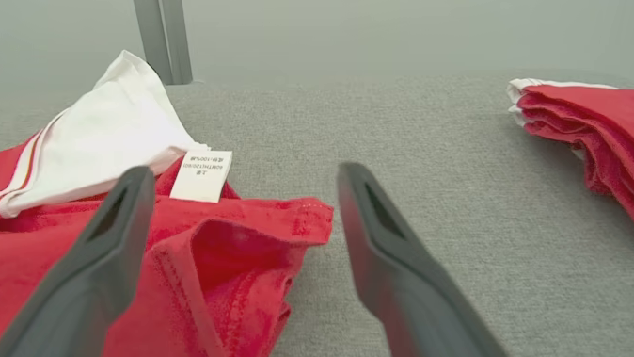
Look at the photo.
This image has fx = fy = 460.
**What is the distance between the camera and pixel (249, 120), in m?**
0.378 m, roughly.

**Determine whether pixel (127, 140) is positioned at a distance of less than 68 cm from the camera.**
Yes.

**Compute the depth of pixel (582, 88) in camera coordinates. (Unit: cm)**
That's 35.2 cm.

